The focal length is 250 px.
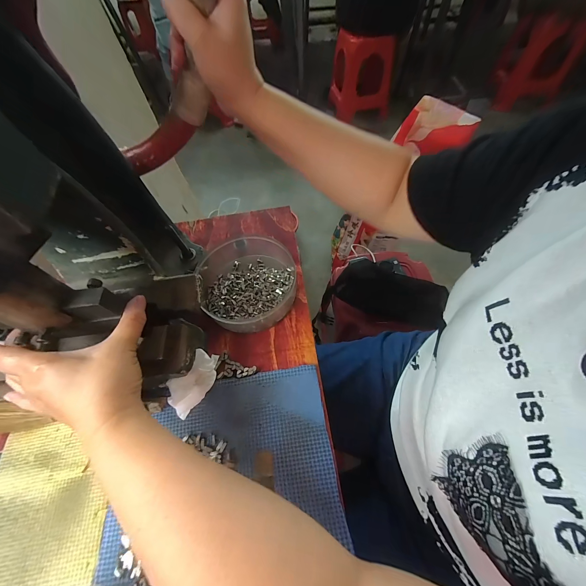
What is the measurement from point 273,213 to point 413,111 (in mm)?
654

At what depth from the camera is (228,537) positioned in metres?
0.154

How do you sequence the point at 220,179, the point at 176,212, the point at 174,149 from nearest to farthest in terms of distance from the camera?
the point at 174,149 < the point at 176,212 < the point at 220,179

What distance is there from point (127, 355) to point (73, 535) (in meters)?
0.195

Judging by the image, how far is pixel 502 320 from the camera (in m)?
0.196

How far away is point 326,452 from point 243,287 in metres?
0.233

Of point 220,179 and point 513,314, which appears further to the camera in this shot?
point 220,179

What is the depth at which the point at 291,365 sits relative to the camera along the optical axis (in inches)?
12.59

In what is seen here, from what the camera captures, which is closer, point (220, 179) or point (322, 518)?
point (322, 518)

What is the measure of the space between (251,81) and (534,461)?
38.9 cm

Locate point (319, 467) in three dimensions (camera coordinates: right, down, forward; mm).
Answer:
(27, 179, 261)

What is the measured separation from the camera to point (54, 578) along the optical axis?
23.2 cm

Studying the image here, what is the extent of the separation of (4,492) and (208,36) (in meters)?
0.500

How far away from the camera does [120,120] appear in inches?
22.56

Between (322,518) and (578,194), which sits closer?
(578,194)

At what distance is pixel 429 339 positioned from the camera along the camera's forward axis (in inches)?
13.52

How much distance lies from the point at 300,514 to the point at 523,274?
24.5 cm

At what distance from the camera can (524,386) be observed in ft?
0.634

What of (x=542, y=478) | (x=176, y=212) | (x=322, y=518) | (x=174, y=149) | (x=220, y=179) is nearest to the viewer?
(x=542, y=478)

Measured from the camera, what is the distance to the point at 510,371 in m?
0.202

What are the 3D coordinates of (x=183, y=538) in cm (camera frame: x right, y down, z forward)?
(-6.5, 14.5, 15.1)

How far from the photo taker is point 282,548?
15.8 cm

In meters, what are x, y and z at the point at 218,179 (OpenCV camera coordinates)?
(-0.500, -0.766, 1.708)
